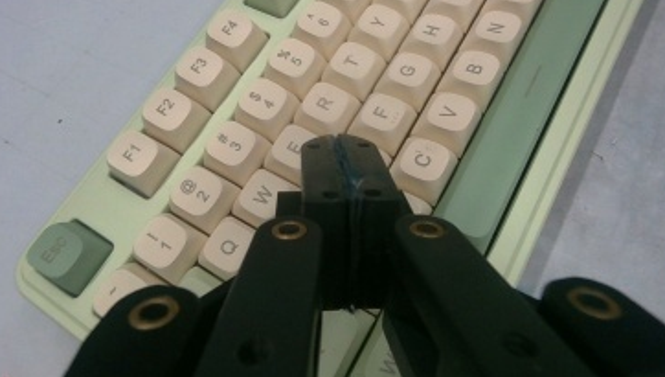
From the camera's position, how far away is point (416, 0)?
0.149 metres

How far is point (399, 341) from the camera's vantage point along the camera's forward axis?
0.257ft

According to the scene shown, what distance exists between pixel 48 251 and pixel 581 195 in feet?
0.577

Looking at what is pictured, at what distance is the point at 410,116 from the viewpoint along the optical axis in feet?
0.435

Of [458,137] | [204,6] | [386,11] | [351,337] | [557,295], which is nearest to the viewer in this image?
[557,295]

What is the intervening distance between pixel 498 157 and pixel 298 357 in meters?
0.095

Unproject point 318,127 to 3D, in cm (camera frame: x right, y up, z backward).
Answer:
(-0.5, 2.0, -13.2)

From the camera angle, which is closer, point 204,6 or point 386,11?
point 386,11

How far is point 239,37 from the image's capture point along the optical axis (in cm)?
14.3

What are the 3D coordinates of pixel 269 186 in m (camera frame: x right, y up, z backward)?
(-0.020, 0.001, -0.125)

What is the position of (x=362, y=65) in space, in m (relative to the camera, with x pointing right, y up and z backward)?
(0.010, 0.042, -0.139)

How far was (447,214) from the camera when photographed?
117mm

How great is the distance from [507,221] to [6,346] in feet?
0.615

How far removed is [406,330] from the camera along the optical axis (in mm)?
79

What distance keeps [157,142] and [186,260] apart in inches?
1.66

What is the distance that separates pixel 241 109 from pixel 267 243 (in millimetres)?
72

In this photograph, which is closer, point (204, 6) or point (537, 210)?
point (537, 210)

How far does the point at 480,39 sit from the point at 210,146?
0.098 metres

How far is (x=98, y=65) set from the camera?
200 millimetres

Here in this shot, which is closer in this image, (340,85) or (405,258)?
(405,258)

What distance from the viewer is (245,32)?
14.4 cm

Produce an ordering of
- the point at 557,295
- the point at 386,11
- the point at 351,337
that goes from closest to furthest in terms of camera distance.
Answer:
the point at 557,295, the point at 351,337, the point at 386,11

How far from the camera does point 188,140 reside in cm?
13.6
